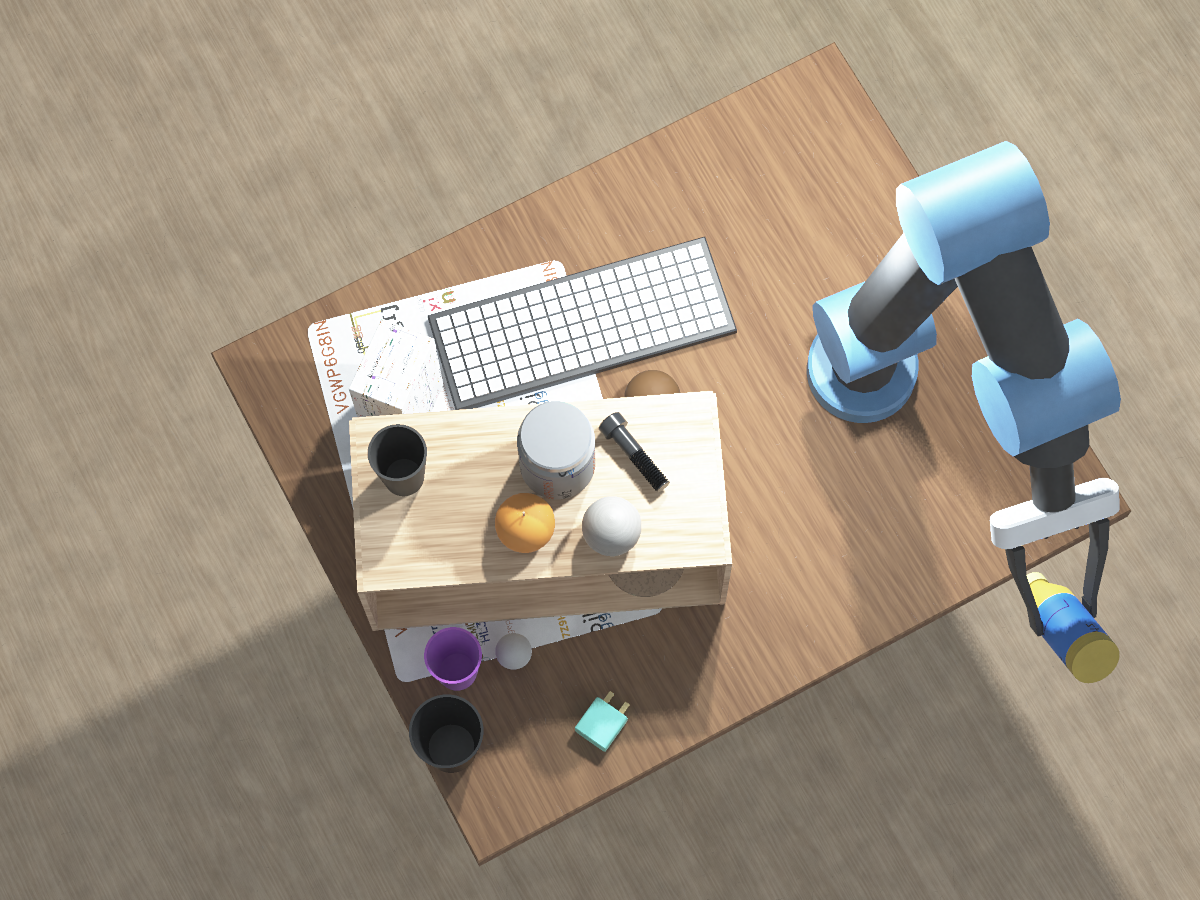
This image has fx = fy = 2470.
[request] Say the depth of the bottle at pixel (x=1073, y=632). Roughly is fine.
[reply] 8 feet
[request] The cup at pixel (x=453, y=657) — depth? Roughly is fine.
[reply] 10 feet
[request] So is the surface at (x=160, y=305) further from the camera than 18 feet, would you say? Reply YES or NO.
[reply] NO
